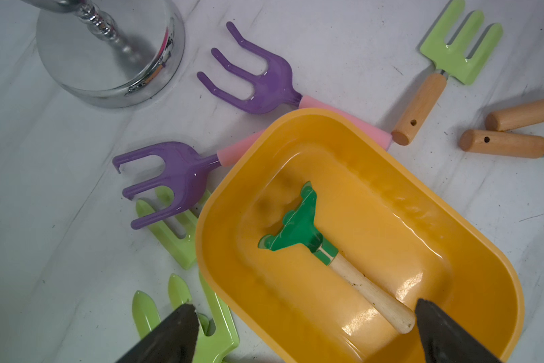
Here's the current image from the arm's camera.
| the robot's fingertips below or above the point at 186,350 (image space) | above |
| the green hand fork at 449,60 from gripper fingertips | 0.287 metres |
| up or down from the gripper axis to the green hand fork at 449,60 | up |
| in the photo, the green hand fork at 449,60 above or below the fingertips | above |
